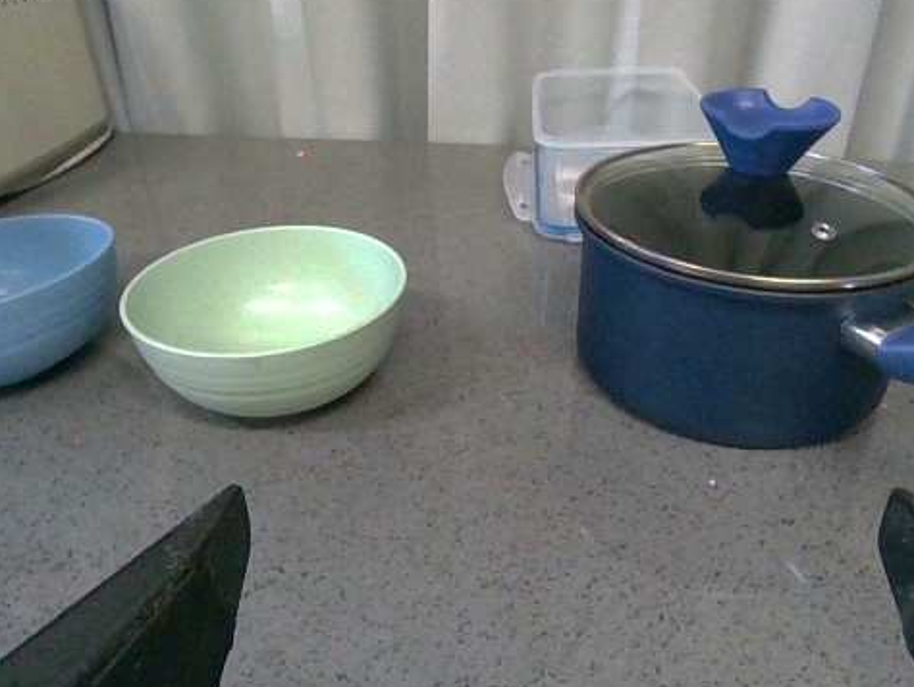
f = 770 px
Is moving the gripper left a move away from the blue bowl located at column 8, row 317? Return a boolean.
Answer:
False
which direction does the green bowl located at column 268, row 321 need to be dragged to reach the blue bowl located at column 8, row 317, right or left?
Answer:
Left
